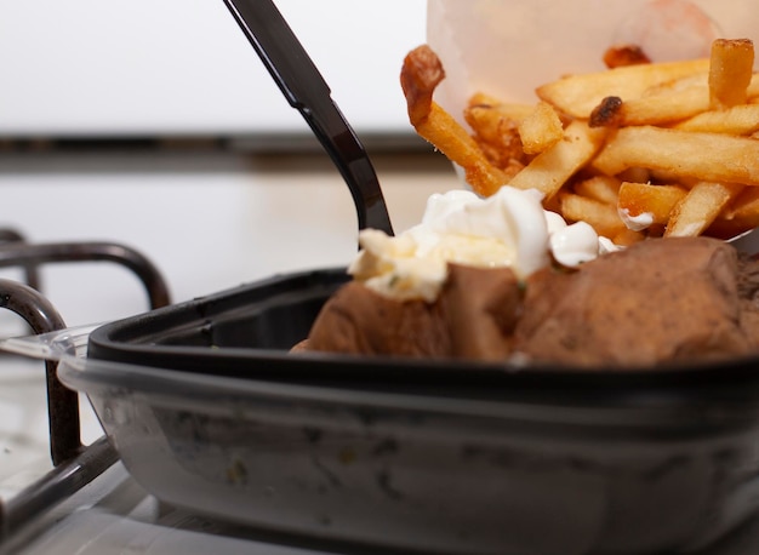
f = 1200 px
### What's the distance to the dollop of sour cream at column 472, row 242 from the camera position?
The dollop of sour cream at column 472, row 242 sits about 27.3cm away.

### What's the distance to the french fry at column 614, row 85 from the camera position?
The french fry at column 614, row 85 sits about 34.0cm away.

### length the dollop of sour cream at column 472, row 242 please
Estimated 5.4cm.

